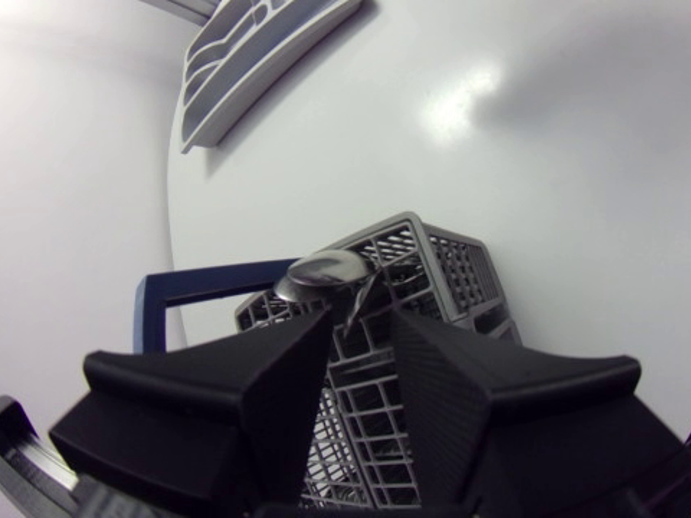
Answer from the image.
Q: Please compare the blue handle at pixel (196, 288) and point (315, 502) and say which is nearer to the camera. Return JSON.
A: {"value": "blue handle at pixel (196, 288)"}
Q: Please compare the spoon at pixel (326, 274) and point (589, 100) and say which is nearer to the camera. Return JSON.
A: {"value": "spoon at pixel (326, 274)"}
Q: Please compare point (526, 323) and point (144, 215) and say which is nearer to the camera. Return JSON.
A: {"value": "point (526, 323)"}
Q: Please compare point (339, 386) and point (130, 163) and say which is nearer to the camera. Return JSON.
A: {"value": "point (339, 386)"}
